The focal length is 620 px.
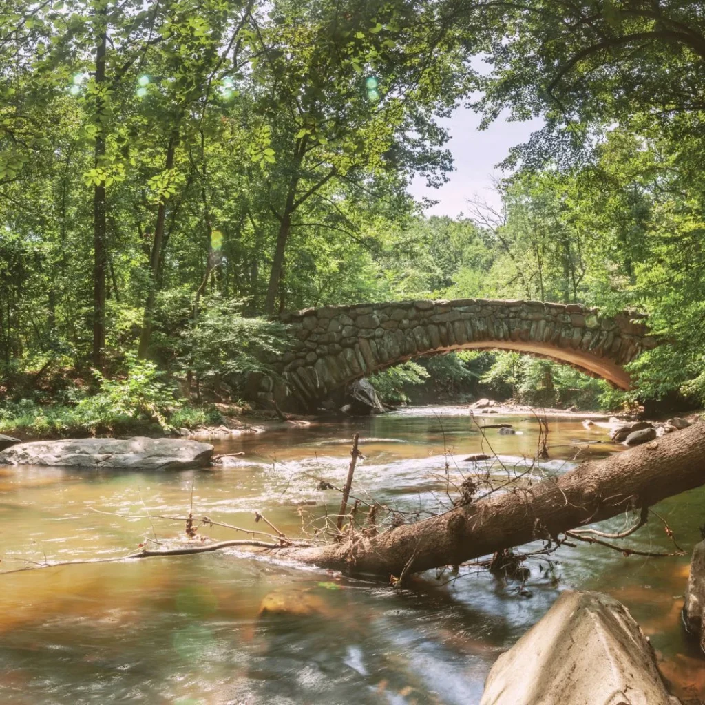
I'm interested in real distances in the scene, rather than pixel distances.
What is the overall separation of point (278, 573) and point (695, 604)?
2226mm

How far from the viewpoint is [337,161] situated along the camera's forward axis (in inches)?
215

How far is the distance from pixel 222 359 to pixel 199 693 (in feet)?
34.7

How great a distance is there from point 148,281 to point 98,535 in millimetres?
7901

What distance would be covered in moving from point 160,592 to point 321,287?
675 inches

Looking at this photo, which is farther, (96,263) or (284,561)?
(96,263)

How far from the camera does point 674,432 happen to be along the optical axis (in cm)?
327

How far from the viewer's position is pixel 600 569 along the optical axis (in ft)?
12.7

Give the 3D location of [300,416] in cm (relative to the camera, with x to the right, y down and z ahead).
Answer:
(-126, 154, 1493)

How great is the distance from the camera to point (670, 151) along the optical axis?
9805 mm

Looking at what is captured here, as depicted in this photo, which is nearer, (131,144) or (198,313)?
(131,144)

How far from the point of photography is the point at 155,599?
3268 millimetres

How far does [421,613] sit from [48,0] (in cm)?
323

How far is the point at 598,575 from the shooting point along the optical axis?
3738 millimetres

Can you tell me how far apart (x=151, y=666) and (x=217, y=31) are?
9.22 ft

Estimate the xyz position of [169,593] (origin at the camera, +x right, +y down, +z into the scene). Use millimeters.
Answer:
(-1001, 1318, 3383)

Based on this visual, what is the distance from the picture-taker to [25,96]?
3.11m

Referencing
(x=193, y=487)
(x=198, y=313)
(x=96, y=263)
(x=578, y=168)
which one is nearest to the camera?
(x=193, y=487)

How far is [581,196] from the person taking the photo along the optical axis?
10.5 m

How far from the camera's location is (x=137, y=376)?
9.91 meters

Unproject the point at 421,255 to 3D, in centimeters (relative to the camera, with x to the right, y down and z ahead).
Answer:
(237, -335, 2139)

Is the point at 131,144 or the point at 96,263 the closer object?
the point at 131,144

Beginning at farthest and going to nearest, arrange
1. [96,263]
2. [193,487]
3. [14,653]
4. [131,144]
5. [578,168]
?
[96,263] > [578,168] > [193,487] > [131,144] > [14,653]
